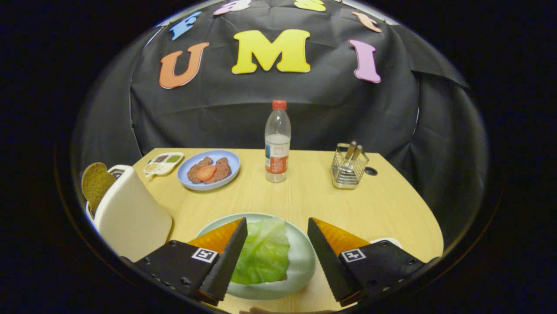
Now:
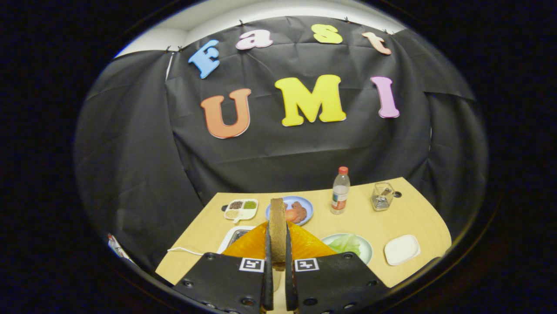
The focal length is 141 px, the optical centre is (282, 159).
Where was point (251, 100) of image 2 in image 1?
[206, 51]
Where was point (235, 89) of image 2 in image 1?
[195, 44]
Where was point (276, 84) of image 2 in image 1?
[235, 36]
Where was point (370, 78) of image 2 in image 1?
[349, 41]
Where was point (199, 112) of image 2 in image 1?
[157, 67]
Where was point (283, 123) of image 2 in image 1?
[233, 70]
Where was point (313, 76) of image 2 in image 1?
[278, 30]
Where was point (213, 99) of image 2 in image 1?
[172, 54]
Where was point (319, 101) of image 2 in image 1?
[278, 50]
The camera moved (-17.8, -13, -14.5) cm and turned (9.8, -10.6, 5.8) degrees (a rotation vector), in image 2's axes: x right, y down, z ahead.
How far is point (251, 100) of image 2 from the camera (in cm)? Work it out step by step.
In image 1: (206, 51)
Lens distortion: too large to triangulate
Depth ~ 70.3 cm
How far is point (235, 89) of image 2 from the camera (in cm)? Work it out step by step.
In image 1: (195, 44)
Lens distortion: too large to triangulate
Depth ~ 67.9 cm
